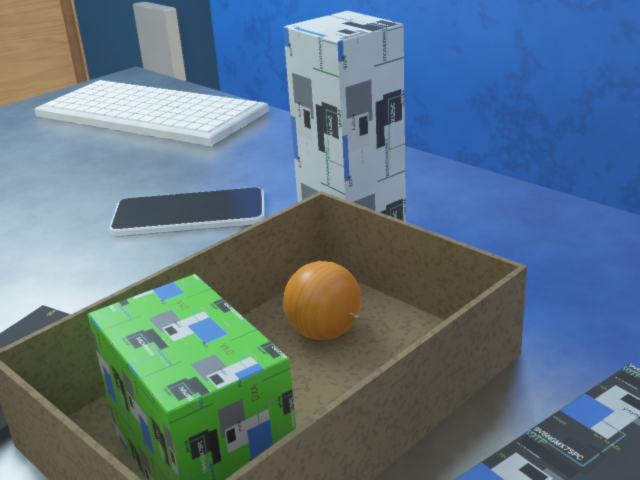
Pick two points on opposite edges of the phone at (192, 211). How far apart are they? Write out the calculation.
True size: about 15.1 cm
Edges: (113, 218), (263, 205)
Apparent size = sqrt((263 - 113)^2 + (218 - 205)^2) = 151 px
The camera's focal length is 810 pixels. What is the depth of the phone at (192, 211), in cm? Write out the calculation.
Depth = focal length * true size / apparent size = 810 * 15.1 / 151 = 81.0 cm
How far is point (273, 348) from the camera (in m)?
0.45
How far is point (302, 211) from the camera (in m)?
0.68
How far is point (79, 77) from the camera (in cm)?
216.0
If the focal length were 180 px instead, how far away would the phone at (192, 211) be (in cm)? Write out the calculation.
Depth = focal length * true size / apparent size = 180 * 15.1 / 151 = 18.0 cm
